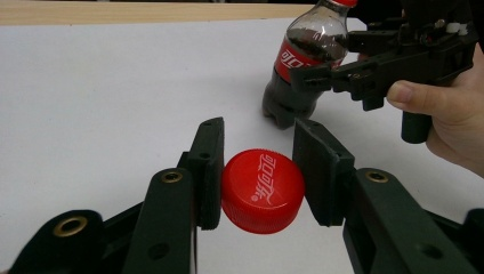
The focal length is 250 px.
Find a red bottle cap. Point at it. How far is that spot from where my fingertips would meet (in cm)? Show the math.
Where the fingertips would meet: pixel (263, 153), depth ≈ 11.4 cm
Red bottle cap: pixel (263, 191), depth ≈ 8.7 cm
Forward = object depth − fingertip depth = 8.7 − 11.4 = -2.7 cm
Right of the fingertips ≈ -0.2 cm
Down from the fingertips ≈ 1.1 cm
Total distance = √(forward² + right² + down²) = √((-2.7)² + (-0.2)² + 1.1²) = 2.9 cm
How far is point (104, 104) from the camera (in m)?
0.26
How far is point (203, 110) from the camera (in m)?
0.29
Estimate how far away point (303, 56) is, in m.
0.23
